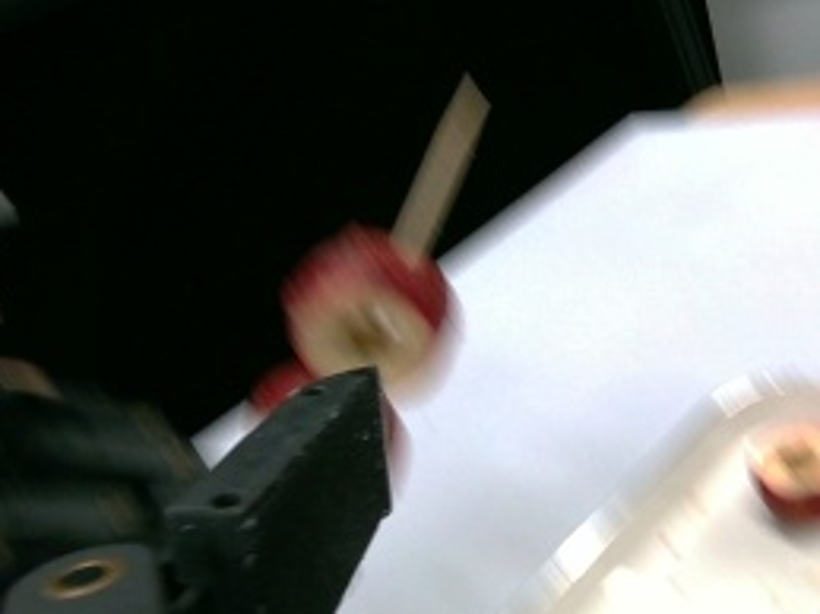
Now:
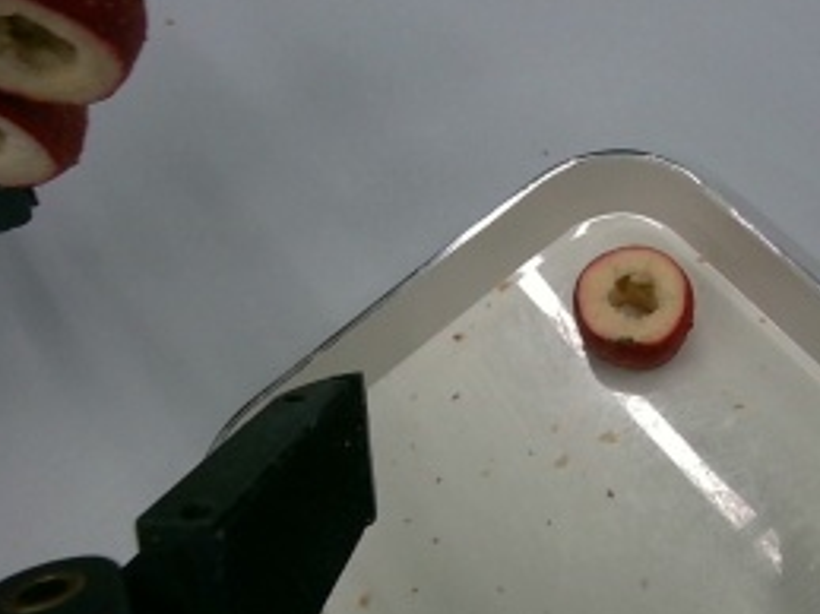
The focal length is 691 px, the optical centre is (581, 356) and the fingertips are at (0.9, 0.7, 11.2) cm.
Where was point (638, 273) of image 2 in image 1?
[796, 445]
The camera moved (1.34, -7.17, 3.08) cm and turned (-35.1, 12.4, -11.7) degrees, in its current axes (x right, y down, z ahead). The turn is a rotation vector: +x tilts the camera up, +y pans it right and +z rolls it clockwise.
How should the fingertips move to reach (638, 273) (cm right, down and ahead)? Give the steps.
Match in image 1: (796, 445)
Lens distortion: small
Corrected for the turn = (796, 445) rotated by (35.1, -12.4, 11.7) degrees = (672, 31)
Shift in y = 31 - 273 = -242 px
Pixels from centre = 31 - 356 = -325 px
Depth = (focal length × move down - pixels from centre × move ahead) / shift = (691 × (-7.17) - (-325) × 3.08) / (-242) = (-4954.47 - (-1001)) / (-242) = -3953.47 / (-242) = 16.3 cm
Right of the camera = (x - centre x) × depth / focal length = (638 - 581) × 16.3 / 691 = 1.3 cm
Down from the camera = (y - centre y) × depth / focal length = (273 - 356) × 16.3 / 691 = -2.0 cm
From the fingertips = (right, down, depth) - fingertips = (1.3, -2.0, 16.3) - (0.9, 0.7, 11.2) = (0.4, -2.7, 5.1) cm
If I closed now, would that point be between the fingertips? no
